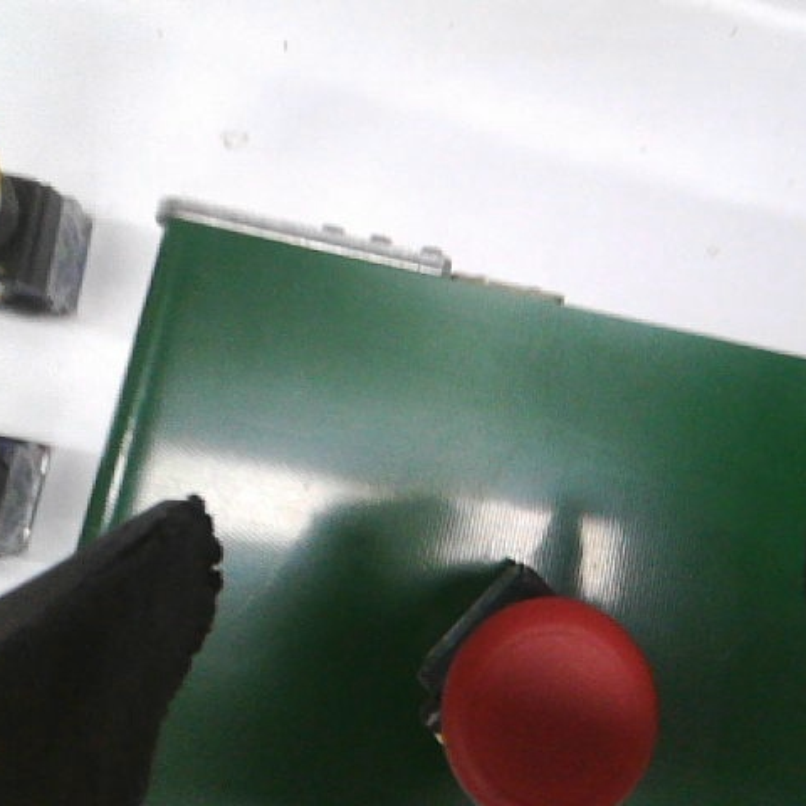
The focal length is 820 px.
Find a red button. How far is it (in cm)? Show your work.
Pixel: (551, 697)
Opposite edges: (442, 701), (657, 701)
Apparent size = 657 − 442 = 215 px
Real size ≈ 3.7 cm
Distance from the camera = focal length × real size ÷ apparent size = 820 × 3.7 ÷ 215 = 14.1 cm
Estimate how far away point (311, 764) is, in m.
0.199
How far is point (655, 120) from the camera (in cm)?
31.5
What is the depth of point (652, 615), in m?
0.216
